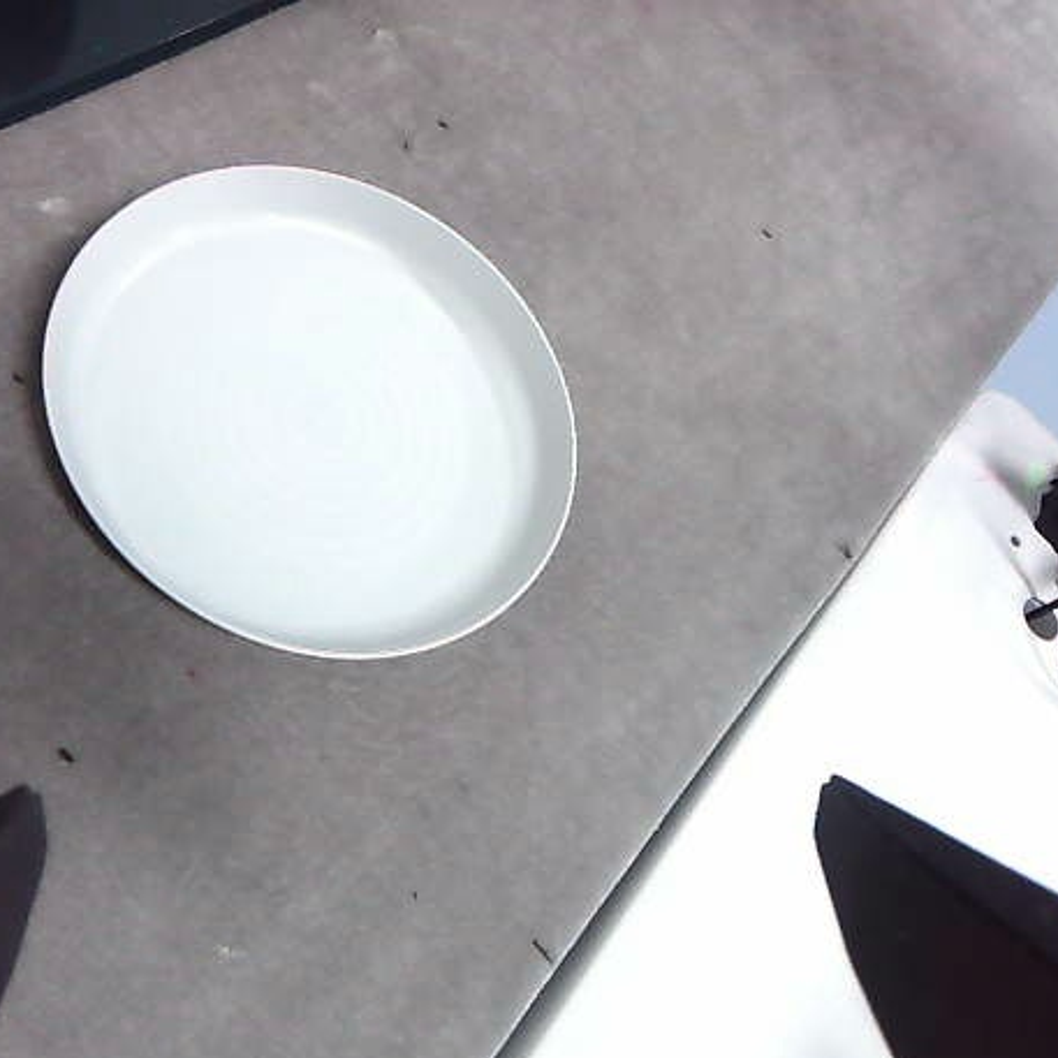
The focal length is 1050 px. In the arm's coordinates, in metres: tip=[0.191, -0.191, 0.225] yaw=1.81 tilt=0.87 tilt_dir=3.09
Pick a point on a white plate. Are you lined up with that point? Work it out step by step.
White plate: at (306, 406)
Where the gripper would land if it went straight down: (206, 977)
Offset right in the image ~ 0.015 m
Offset up in the image ~ 0.187 m
Image right, in the arm's axes = (cos(yaw), sin(yaw)) = (cos(1.81), sin(1.81)) = (-0.237, 0.972)
Image up, in the arm's axes = (-sin(yaw), cos(yaw)) = (-0.972, -0.237)
Move = offset right * image right + offset up * image up = 0.015 * (-0.237, 0.972) + 0.187 * (-0.972, -0.237) = (-0.185, -0.030) m
Target = tip + move = (0.191, -0.191) + (-0.185, -0.030) = (0.006, -0.221) m
Length of the move = sqrt((-0.185)**2 + (-0.030)**2) = 0.187 m
Lined up (within 0.02 m)? 0.187 >= 0.02, so no
